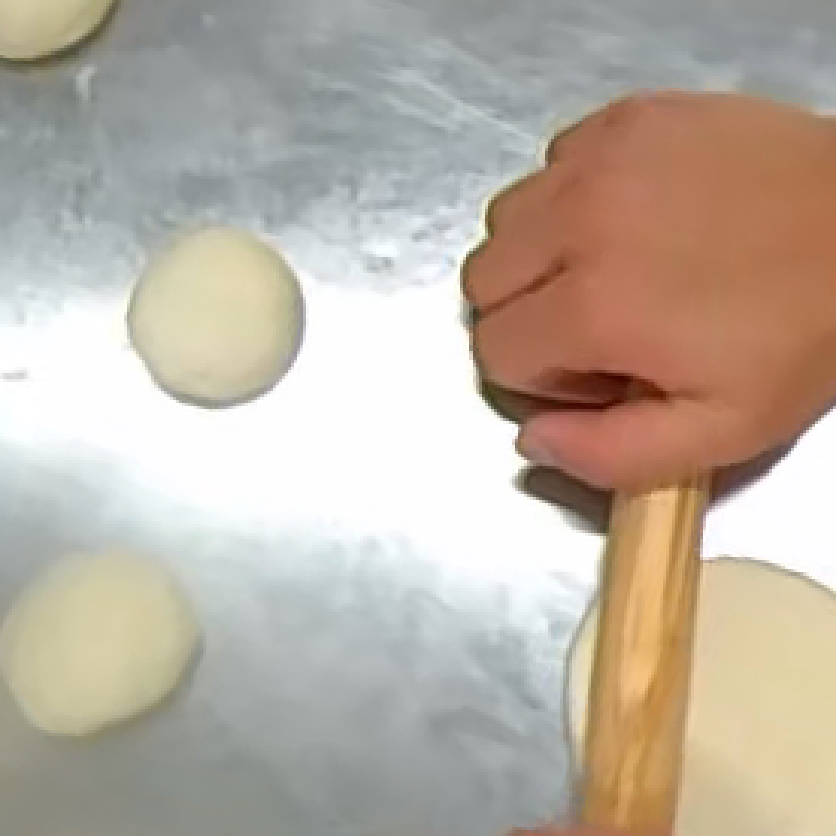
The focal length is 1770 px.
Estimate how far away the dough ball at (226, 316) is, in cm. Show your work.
Endpoints: (215, 226), (215, 408)
Actual span ≈ 5.3 cm
Apparent span = 408 - 226 = 182 px
Depth = focal length · actual span / apparent span = 1770 · 5.3 / 182 = 51.5 cm
